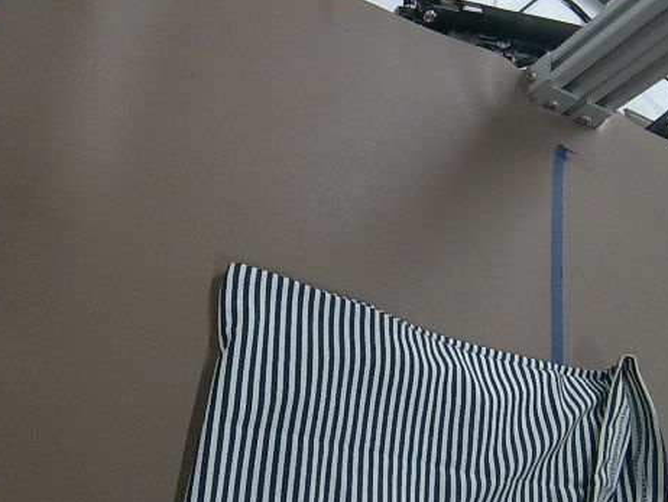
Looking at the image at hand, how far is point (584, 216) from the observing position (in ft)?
1.68

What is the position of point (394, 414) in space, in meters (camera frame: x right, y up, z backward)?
(0.034, -0.093, -0.383)

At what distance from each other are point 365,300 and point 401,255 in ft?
0.14

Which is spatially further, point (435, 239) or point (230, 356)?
point (435, 239)

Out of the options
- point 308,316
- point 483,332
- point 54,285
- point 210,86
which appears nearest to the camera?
point 54,285

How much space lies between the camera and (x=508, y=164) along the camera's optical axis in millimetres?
495

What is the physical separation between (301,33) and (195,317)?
0.21m

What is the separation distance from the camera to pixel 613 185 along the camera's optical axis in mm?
537

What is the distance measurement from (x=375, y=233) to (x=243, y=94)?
11.9 centimetres

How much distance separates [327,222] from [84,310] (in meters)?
0.15

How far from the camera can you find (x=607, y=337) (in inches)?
18.88

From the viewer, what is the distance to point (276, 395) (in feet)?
1.17

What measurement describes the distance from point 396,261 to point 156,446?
18.5cm

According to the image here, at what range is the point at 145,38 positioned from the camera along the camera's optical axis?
40.1cm

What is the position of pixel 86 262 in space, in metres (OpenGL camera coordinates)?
(-0.127, -0.006, -0.340)

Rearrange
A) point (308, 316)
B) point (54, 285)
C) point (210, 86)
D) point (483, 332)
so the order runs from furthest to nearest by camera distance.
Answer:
point (483, 332)
point (210, 86)
point (308, 316)
point (54, 285)

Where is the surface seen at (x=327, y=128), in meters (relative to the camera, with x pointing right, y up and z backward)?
(-0.004, 0.079, -0.437)

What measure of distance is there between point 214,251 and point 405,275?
0.405 ft

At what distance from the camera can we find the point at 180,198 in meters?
0.38

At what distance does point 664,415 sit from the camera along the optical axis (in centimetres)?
47.7

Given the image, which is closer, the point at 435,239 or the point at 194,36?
the point at 194,36

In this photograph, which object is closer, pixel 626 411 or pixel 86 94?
pixel 86 94

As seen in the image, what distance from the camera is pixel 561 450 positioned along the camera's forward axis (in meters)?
0.42
